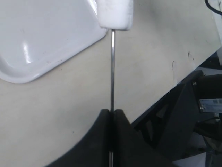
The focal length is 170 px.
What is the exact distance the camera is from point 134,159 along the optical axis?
6.3 cm

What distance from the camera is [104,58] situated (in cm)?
31.0

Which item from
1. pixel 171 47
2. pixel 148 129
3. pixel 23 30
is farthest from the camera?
pixel 148 129

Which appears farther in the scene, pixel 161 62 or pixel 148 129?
pixel 148 129

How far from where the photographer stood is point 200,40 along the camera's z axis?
0.611 m

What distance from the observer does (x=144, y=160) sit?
0.204ft

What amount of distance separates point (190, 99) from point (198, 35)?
27.4cm

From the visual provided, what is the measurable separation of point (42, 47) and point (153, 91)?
0.254 metres

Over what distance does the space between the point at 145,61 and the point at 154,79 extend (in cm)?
5.0

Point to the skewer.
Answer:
(112, 70)

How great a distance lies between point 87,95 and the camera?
0.894ft

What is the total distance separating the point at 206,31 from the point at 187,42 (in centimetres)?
19.4

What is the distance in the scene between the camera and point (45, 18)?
247mm

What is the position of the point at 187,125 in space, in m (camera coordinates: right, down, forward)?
(0.209, 0.137, 0.470)

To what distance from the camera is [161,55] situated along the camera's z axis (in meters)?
0.434

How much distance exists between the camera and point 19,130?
20.3cm

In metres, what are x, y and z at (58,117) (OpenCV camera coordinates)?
(-0.071, 0.058, 0.236)

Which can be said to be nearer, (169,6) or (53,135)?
(53,135)
